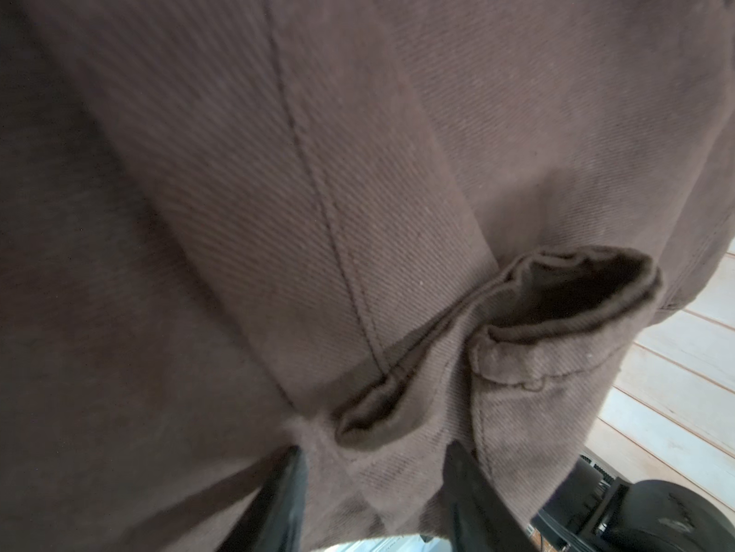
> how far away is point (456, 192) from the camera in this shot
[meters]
Approximately 0.078 meters
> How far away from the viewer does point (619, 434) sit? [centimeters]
Approximately 48.0 centimeters
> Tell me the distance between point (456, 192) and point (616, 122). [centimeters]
Approximately 7.1 centimeters
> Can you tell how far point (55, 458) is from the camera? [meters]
Approximately 0.060 meters
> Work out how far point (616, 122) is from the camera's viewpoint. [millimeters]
Approximately 102 millimeters
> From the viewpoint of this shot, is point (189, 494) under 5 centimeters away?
No
